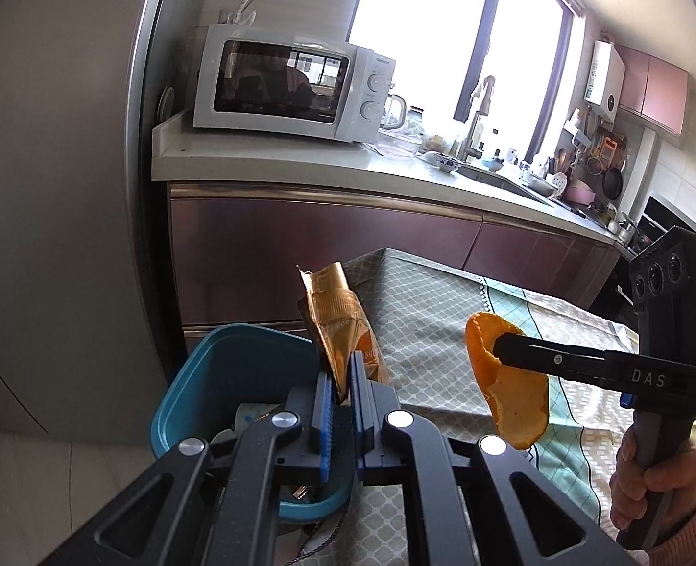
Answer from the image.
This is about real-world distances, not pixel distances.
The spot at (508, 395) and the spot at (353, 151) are 63.6cm apart.
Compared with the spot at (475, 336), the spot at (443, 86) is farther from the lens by 99.6cm.
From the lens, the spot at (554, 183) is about 149.9cm away.
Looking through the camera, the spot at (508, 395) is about 14.6cm away.
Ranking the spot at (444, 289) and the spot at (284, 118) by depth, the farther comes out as the spot at (284, 118).
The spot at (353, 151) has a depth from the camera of 65.7cm.
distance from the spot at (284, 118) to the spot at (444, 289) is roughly 50.1cm
